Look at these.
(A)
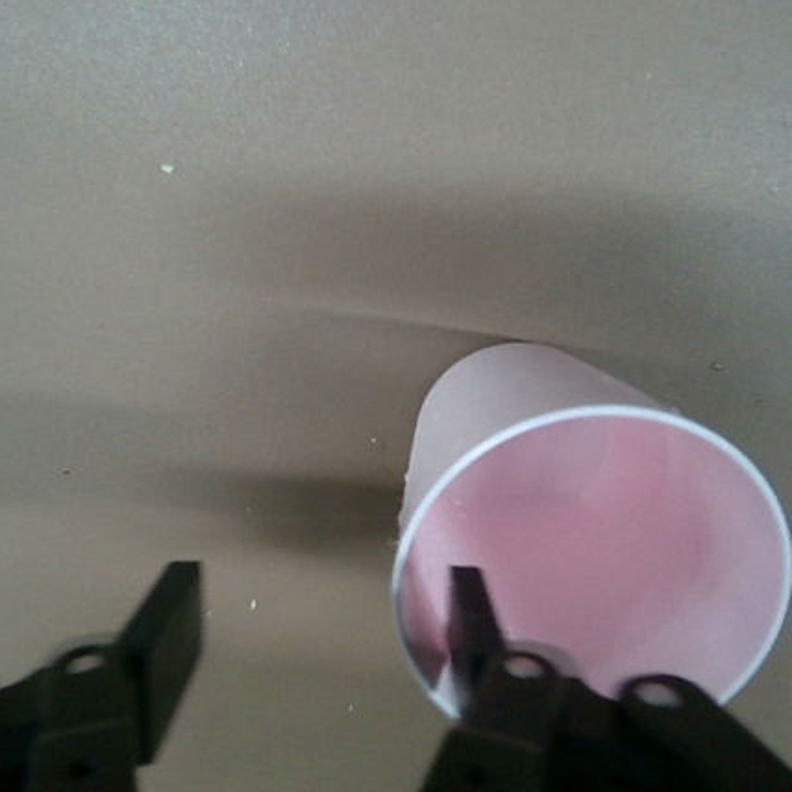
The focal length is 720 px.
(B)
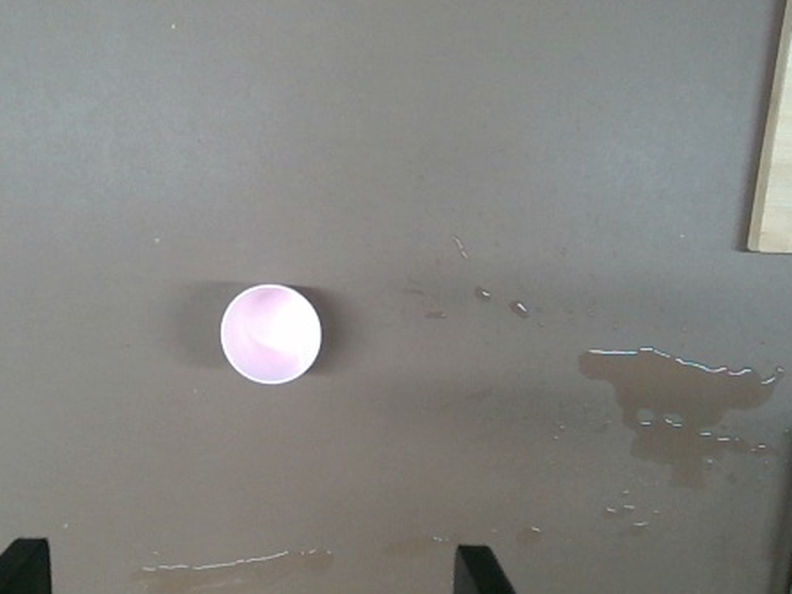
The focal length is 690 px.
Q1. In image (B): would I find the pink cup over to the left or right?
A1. left

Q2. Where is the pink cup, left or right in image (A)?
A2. right

